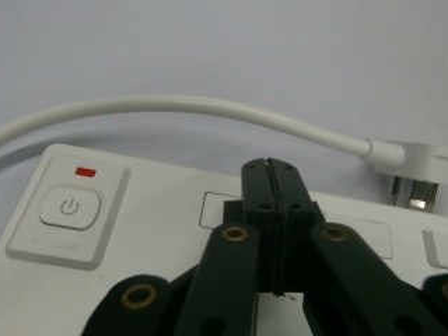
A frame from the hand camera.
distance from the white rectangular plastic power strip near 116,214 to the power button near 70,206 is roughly 1.5 cm
